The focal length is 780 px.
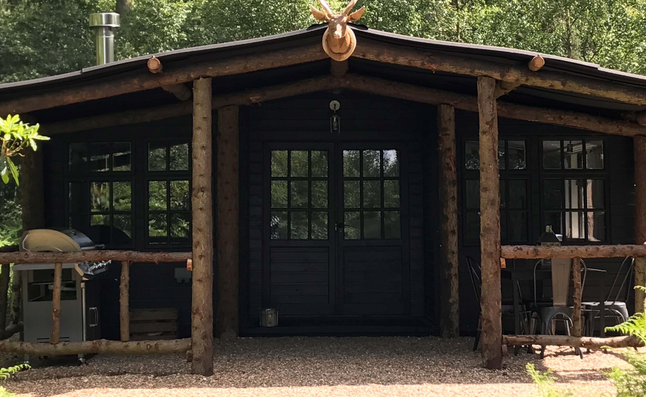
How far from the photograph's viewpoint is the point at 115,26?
36.3 ft

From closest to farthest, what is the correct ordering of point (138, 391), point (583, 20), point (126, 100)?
point (138, 391) < point (126, 100) < point (583, 20)

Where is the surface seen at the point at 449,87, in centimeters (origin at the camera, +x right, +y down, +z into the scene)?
(146, -128, 892)

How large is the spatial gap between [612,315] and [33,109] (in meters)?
6.10

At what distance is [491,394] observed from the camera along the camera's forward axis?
6250 mm

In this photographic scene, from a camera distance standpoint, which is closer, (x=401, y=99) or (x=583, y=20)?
(x=401, y=99)

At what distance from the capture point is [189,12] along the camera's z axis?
64.3 ft

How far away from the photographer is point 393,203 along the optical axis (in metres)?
10.1

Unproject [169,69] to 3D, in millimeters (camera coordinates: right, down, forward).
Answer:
(-1388, -1164, 7098)

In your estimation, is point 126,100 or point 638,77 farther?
point 126,100

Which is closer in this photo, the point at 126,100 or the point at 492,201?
the point at 492,201

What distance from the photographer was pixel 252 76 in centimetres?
851

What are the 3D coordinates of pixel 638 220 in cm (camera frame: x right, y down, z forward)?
(379, 26, 921)

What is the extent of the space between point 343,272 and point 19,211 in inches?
508

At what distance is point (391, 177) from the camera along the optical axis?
10139mm

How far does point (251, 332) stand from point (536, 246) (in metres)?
3.99

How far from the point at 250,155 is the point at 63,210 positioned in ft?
7.72

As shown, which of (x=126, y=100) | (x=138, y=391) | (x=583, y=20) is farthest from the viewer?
(x=583, y=20)

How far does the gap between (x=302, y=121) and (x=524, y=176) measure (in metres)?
2.88

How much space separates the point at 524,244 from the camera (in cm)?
964

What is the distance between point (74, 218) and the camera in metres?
9.63

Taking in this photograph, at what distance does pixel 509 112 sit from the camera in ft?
28.2

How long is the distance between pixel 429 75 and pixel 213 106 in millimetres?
2491
